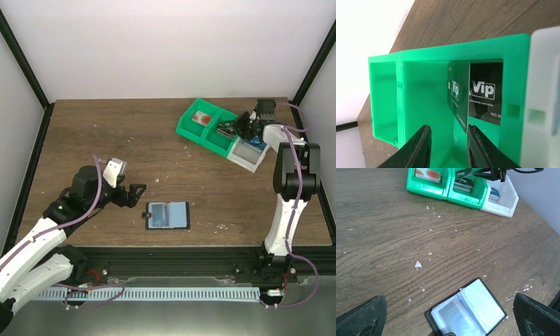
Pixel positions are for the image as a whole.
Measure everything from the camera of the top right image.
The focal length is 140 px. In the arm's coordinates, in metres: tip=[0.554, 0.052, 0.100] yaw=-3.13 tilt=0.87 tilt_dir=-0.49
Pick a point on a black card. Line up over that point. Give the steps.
Black card: at (458, 101)
Where the gripper would land: (490, 116)
Gap right in the picture ≈ -0.015 m
Gap up in the picture ≈ 0.017 m
Picture right, in the arm's axes = (cos(yaw), sin(yaw)) = (cos(-3.13), sin(-3.13)) = (-1.000, -0.012)
Picture up, in the arm's axes = (-sin(yaw), cos(yaw)) = (0.012, -1.000)
Move = gap right × picture right + gap up × picture up = -0.015 × (-1.000, -0.012) + 0.017 × (0.012, -1.000) = (0.015, -0.017) m
Goal = tip + move = (0.554, 0.052) + (0.015, -0.017) = (0.569, 0.035) m
Length of the move = √(0.015² + (-0.017)²) = 0.023 m
Already lined up (within 0.02 m)? 0.023 ≥ 0.02, so no
